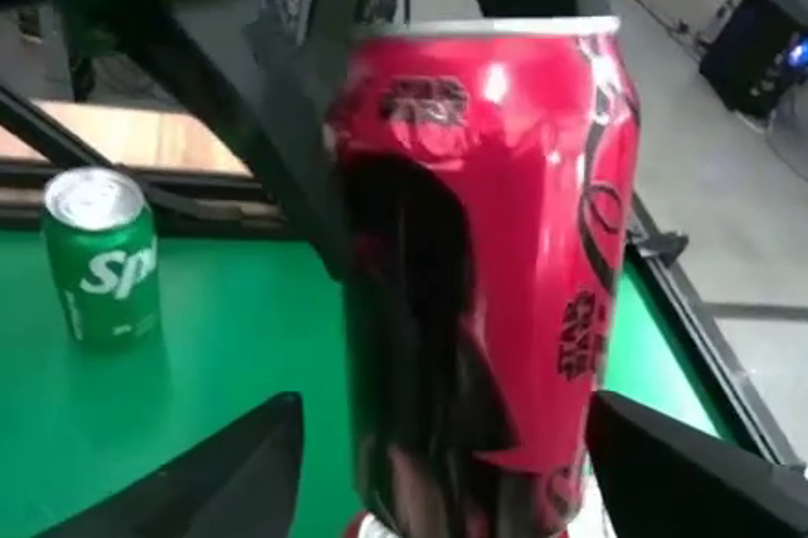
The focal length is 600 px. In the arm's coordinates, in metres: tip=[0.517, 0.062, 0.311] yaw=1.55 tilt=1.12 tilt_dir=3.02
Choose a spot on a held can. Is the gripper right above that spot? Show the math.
Held can: at (482, 270)
Going straight down, the gripper lands at: (423, 492)
Gap right in the image ≈ 0.000 m
Gap up in the image ≈ 0.020 m
Image right, in the arm's axes = (cos(yaw), sin(yaw)) = (cos(1.55), sin(1.55)) = (0.021, 1.000)
Image up, in the arm's axes = (-sin(yaw), cos(yaw)) = (-1.000, 0.021)
Move = gap right × image right + gap up × image up = 0.000 × (0.021, 1.000) + 0.020 × (-1.000, 0.021) = (-0.020, 0.000) m
New position = tip + move = (0.517, 0.062) + (-0.020, 0.000) = (0.497, 0.062) m
Distance to move = √((-0.020)² + 0.000²) = 0.02000 m
Lined up (within 0.02 m)? 0.02000 ≥ 0.02, so no
